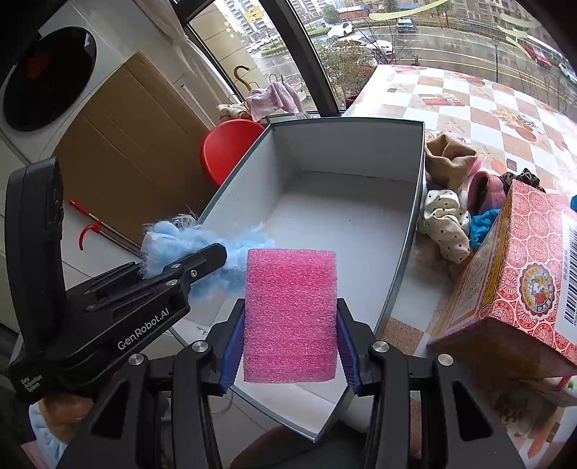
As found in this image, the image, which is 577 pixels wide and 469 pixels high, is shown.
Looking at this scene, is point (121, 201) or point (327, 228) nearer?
point (327, 228)

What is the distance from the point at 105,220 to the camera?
589 mm

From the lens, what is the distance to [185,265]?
13.5 centimetres

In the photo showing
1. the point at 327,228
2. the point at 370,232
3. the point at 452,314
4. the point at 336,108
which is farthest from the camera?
the point at 336,108

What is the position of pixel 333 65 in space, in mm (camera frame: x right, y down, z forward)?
(201, -861, 778)

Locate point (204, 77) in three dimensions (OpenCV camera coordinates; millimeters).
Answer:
(-477, -938, 896)

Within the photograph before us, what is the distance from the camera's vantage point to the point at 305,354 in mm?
99

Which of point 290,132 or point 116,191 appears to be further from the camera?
point 116,191

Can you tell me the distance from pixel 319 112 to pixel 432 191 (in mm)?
1059

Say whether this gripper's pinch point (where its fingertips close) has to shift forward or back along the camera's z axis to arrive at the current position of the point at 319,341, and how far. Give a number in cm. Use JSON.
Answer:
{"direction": "back", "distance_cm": 2.8}

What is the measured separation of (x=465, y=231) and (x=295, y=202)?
0.23m

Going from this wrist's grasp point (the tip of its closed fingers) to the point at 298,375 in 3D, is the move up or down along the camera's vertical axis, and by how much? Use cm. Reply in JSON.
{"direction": "down", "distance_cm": 2.6}

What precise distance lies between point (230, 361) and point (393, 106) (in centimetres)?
48.2

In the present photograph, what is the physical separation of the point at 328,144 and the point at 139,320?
0.28 m

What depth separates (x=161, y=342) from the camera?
0.86 meters

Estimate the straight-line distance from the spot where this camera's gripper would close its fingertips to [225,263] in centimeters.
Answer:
7.1

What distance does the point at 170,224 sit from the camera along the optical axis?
0.15 m

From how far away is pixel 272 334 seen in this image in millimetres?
101

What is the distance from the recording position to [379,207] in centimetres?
25.9

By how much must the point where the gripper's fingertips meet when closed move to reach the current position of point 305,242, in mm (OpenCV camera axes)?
(17, -43, 151)

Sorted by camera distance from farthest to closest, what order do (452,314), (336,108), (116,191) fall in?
(336,108) → (116,191) → (452,314)

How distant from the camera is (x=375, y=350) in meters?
0.07

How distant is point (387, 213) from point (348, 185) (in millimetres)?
71

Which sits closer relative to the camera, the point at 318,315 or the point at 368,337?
the point at 368,337

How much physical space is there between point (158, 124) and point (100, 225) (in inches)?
16.51

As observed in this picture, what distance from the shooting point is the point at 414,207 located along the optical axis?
140 mm

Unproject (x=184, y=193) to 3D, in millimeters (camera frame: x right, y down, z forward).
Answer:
(-444, -221, 832)
